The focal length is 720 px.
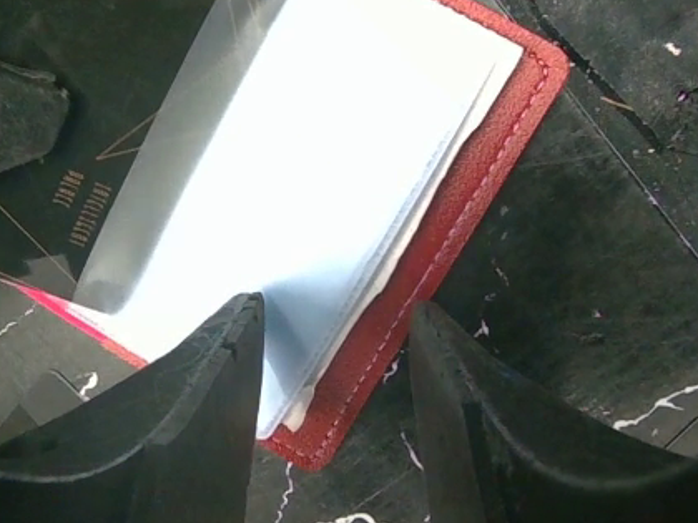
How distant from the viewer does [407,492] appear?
165mm

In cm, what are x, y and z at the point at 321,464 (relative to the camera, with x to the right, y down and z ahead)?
(-0.6, 4.5, 16.2)

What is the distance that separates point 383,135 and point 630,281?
0.057 meters

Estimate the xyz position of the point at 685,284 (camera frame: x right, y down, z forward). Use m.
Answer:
(0.066, 0.005, 0.141)

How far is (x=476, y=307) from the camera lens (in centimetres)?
15.1

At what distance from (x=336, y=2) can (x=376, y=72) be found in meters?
0.015

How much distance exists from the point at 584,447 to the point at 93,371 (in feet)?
0.430

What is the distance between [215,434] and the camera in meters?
0.097

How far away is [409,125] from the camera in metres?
0.137

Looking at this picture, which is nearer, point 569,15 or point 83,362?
point 569,15

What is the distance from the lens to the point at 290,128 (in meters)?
0.142

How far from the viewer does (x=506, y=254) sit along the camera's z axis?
5.78 inches

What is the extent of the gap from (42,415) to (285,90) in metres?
0.104

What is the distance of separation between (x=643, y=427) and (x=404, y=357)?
5.1cm

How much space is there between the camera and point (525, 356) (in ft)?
0.497

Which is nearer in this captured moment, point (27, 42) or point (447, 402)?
point (447, 402)

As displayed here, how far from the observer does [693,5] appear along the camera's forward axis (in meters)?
0.135

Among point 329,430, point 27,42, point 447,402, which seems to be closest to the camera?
point 447,402

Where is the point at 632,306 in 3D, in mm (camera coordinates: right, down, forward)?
(57, 9, 145)

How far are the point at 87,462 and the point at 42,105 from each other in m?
0.088

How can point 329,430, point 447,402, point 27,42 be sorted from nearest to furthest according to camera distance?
point 447,402
point 27,42
point 329,430

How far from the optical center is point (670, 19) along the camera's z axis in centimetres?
13.6

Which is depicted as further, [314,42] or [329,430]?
[329,430]
